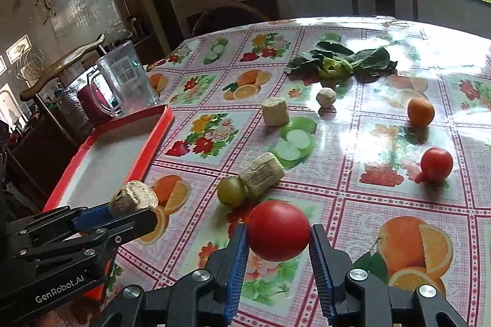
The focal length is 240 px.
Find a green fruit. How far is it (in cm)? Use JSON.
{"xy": [231, 188], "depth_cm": 20.4}
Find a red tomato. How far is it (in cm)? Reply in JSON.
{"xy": [278, 228], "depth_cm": 10.9}
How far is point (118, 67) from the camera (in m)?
0.333
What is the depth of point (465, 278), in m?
0.121
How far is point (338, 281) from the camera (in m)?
0.074
